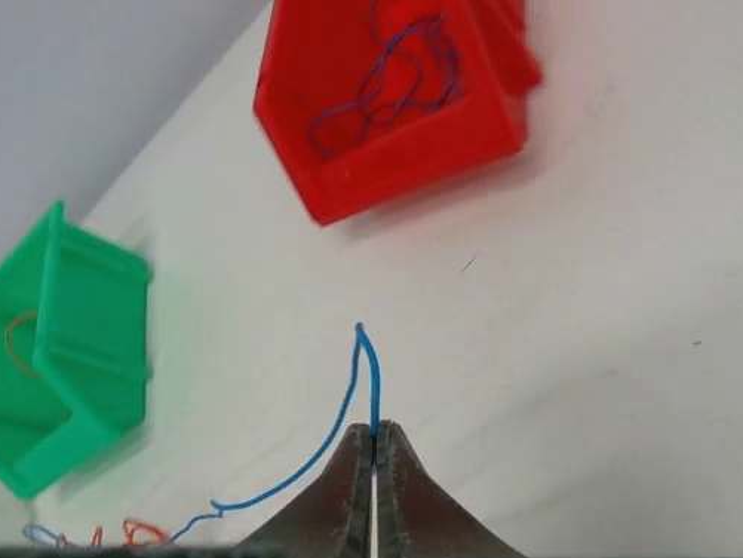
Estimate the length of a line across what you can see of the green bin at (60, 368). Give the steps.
Actual span ≈ 18.9 cm
Edges: (37, 493), (85, 232)
Apparent span = √((85 - 37)² + (493 - 232)²) = 265 px
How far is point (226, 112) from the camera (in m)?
0.513
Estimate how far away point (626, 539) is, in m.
0.219
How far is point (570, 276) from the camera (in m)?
0.265
